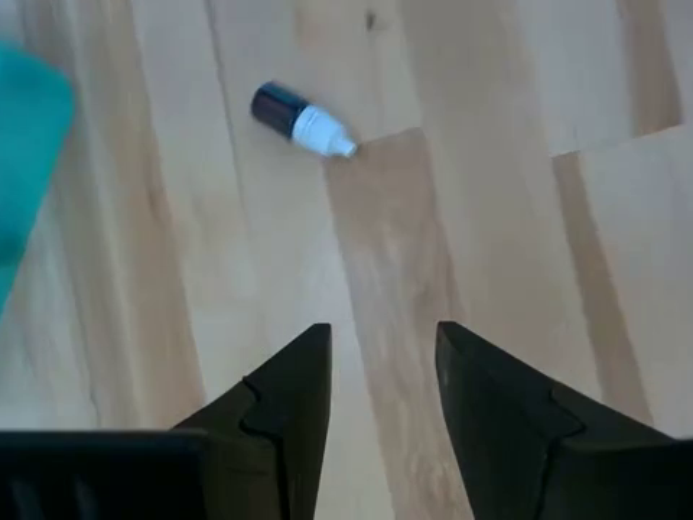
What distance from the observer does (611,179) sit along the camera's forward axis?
0.169 m

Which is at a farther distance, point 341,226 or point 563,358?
point 341,226

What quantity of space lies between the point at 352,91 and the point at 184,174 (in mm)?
95

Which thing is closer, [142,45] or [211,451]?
[211,451]

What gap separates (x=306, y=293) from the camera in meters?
0.213

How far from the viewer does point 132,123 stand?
0.245 meters

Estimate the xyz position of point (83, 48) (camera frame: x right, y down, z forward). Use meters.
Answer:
(-0.145, -0.116, 0.255)

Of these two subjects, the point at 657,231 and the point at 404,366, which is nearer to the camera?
the point at 657,231

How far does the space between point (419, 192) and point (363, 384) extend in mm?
86

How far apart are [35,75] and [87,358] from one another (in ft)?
0.499

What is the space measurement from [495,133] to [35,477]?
0.181 m

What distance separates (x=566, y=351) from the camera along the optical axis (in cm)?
17.6

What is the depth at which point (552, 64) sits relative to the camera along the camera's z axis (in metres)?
0.174

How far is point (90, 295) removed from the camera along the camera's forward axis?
259mm

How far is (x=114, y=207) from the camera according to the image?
0.251 m

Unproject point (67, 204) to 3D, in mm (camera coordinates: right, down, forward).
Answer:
(-158, -32, 263)

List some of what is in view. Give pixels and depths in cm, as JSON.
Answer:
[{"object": "pale wood-plank table", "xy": [500, 217], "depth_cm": 18.3}]

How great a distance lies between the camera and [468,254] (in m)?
0.187
